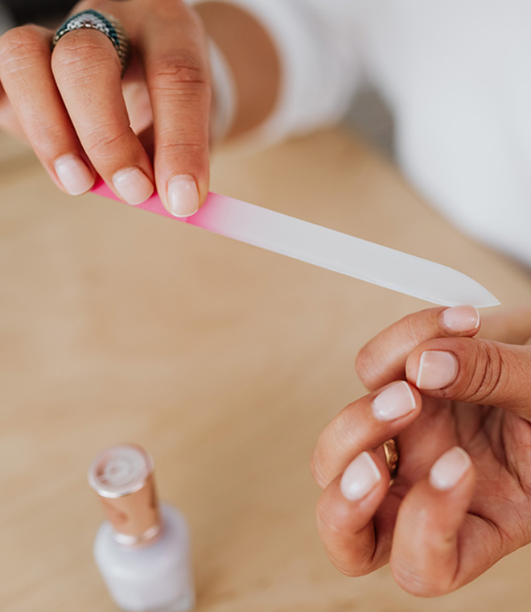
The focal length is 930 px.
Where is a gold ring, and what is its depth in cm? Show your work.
Pixel: (391, 456)
Endpoints: (389, 439), (393, 479)
Apparent size = sqrt((393 - 389)**2 + (479 - 439)**2) = 40 px
True size ~ 1.2 cm
Distance from the camera = focal length * true size / apparent size = 930 * 1.2 / 40 = 27.9 cm
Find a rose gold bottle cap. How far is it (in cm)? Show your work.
Pixel: (127, 492)
Endpoints: (113, 446), (142, 543)
Apparent size = sqrt((142 - 113)**2 + (543 - 446)**2) = 101 px
True size ~ 2.9 cm
Distance from the camera = focal length * true size / apparent size = 930 * 2.9 / 101 = 26.7 cm
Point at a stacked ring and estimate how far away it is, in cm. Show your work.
Pixel: (100, 26)
Endpoints: (67, 19), (130, 44)
Apparent size = sqrt((130 - 67)**2 + (44 - 19)**2) = 68 px
True size ~ 2.1 cm
Distance from the camera = focal length * true size / apparent size = 930 * 2.1 / 68 = 28.7 cm
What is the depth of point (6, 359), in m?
0.355
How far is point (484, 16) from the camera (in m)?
0.379
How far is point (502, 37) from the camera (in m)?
0.372
